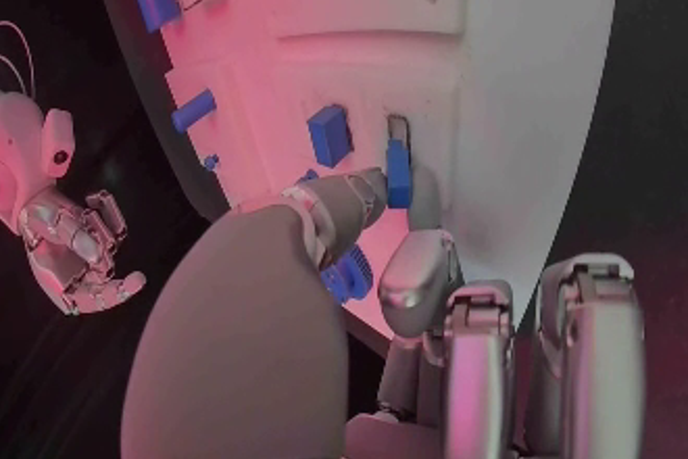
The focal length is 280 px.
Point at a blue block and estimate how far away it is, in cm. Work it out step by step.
Position in the image: (330, 128)
Edge pixels: (311, 140), (348, 133)
Span in pixels = sqrt((348 - 311)**2 + (140 - 133)**2) = 38 px
Physical span ~ 1.9 cm
Depth = focal length * physical span / span in pixels = 280 * 1.9 / 38 = 14.0 cm
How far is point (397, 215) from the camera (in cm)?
16.4
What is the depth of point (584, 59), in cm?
6.7
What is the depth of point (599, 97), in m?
0.073
